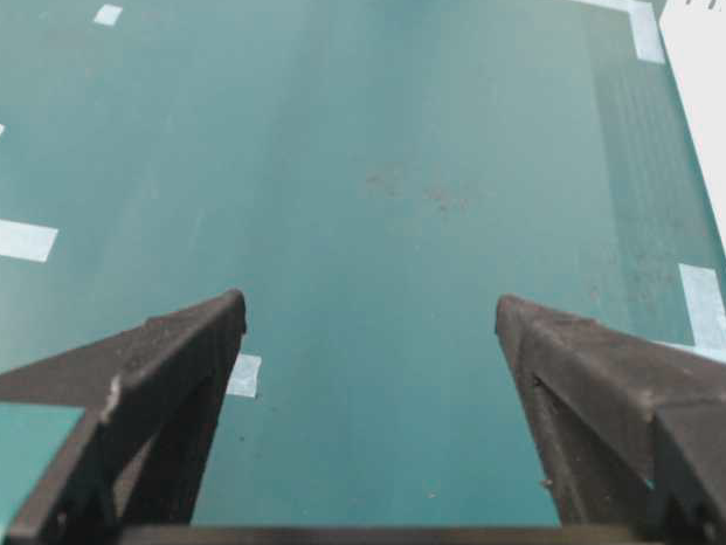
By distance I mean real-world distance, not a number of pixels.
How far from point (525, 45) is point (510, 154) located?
107mm

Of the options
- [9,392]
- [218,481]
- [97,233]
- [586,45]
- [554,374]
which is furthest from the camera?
[586,45]

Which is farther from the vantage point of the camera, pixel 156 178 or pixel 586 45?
pixel 586 45

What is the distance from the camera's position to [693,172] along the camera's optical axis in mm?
406

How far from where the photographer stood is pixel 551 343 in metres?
0.126

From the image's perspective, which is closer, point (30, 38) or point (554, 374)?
point (554, 374)

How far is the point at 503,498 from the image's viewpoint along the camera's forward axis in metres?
0.268

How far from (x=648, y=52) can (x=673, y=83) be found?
3.2 centimetres

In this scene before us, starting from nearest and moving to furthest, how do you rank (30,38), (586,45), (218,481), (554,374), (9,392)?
(9,392), (554,374), (218,481), (30,38), (586,45)

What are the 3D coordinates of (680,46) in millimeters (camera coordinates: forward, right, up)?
(466, 194, 138)

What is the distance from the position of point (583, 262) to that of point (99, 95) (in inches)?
9.69

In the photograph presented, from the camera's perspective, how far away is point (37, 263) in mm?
303

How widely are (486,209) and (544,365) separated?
0.783ft

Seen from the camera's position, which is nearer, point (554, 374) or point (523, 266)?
point (554, 374)

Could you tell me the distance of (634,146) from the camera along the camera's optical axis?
413 mm

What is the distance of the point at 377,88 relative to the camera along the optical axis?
412 millimetres

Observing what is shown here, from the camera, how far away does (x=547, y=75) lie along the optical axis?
0.444 meters

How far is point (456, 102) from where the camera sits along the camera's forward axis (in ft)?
1.357

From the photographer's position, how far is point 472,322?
0.318 m

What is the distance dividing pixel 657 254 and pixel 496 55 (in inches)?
6.33

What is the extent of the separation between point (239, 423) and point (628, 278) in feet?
0.621

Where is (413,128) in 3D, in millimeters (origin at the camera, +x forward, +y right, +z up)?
(394, 26, 75)

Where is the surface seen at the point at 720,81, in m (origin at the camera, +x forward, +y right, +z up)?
(0.430, 0.202, 0.108)
